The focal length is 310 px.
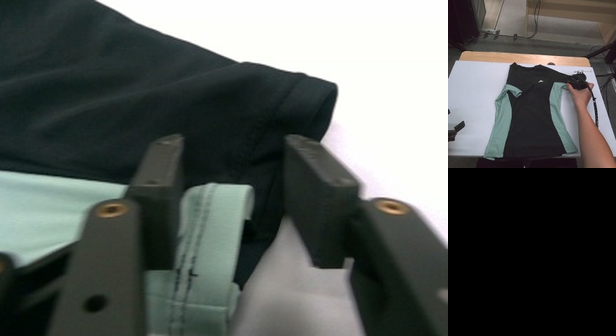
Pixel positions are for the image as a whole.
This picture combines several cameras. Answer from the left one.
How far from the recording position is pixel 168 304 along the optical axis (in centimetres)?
7.5

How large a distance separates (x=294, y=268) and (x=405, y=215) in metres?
0.044

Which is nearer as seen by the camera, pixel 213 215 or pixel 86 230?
pixel 86 230

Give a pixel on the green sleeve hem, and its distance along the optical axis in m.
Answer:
(210, 226), 0.082 m

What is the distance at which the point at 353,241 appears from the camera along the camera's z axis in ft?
0.226

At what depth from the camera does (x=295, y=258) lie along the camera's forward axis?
102 millimetres

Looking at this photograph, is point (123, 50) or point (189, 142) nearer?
point (189, 142)

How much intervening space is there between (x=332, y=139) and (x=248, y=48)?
56mm

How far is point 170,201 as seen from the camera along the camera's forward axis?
2.74 inches

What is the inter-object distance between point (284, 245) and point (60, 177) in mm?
77

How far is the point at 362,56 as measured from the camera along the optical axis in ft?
0.447

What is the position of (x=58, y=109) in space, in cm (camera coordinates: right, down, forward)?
(-6.1, -2.1, 10.9)

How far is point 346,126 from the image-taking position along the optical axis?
0.122 meters

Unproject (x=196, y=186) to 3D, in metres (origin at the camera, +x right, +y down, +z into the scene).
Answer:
(-0.009, 0.006, 0.098)

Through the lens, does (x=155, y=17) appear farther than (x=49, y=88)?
Yes

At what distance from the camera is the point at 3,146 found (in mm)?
101

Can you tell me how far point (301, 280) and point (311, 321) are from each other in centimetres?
1.2

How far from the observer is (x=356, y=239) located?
6.8 centimetres
